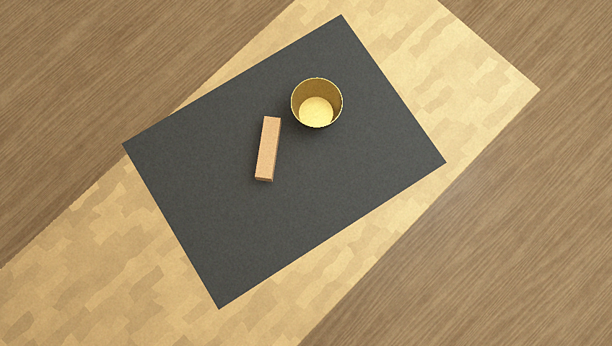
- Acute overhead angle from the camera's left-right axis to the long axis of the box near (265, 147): 82°
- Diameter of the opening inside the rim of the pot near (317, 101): 4 in
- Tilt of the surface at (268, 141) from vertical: 90°
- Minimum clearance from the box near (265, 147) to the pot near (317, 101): 1 in
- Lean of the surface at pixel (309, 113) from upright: 90°
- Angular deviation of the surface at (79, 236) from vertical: 90°
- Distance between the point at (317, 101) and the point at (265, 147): 6 in
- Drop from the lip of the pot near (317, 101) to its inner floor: 3 in
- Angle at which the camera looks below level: 79°
